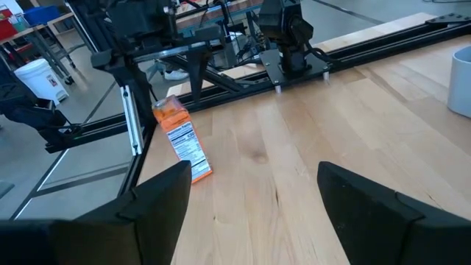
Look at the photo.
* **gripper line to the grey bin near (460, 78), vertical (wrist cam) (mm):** up by 10
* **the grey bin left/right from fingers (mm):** right by 292
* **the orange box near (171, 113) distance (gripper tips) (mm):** 235
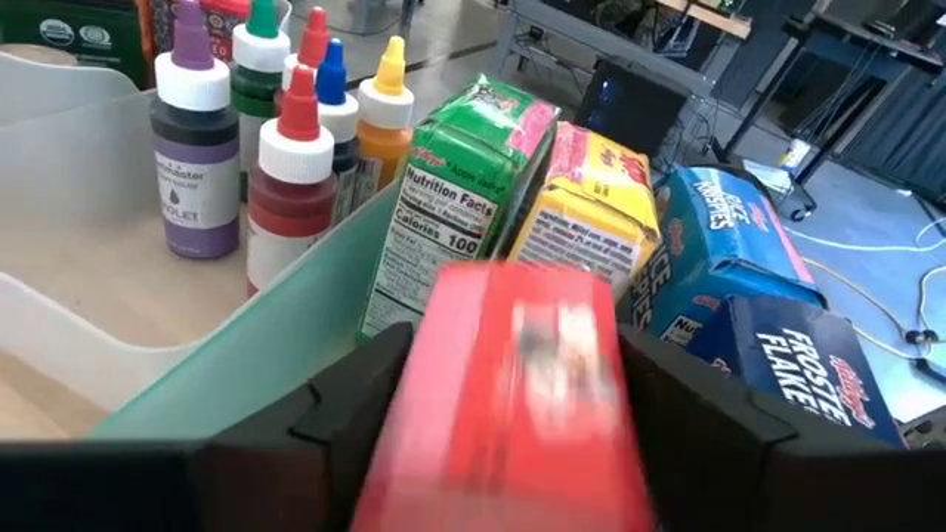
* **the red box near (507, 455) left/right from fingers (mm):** left by 5
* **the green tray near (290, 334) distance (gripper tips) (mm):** 110
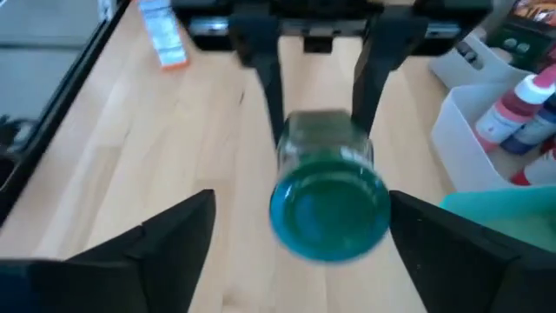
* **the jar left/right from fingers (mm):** right by 8
